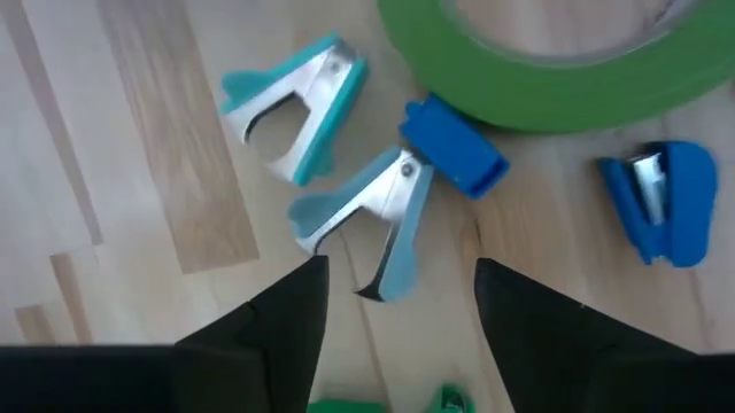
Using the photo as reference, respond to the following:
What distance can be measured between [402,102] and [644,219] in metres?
0.090

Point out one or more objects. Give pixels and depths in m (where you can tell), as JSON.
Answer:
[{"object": "small blue stapler", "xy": [453, 146], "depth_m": 0.120}, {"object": "green tape ring", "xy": [551, 69]}]

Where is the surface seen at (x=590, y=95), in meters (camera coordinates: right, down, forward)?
(0.063, -0.032, 0.105)

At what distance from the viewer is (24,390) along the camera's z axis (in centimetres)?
3.6

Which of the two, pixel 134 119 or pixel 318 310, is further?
pixel 134 119

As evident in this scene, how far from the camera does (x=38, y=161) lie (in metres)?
0.199

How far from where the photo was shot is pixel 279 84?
13.7 centimetres

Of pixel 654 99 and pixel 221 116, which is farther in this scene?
pixel 221 116

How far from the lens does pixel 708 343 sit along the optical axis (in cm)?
12.9

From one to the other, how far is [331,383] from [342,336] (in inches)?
1.01

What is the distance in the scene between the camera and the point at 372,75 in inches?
5.69

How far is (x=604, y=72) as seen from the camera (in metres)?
0.103

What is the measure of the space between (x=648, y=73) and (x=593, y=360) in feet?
0.276

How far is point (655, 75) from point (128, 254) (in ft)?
0.760

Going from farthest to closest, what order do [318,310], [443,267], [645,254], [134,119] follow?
[134,119] > [443,267] > [645,254] > [318,310]

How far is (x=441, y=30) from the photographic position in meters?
0.113

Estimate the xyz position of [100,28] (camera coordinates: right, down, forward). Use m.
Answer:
(-0.127, -0.085, 0.174)

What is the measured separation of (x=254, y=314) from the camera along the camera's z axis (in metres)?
0.069
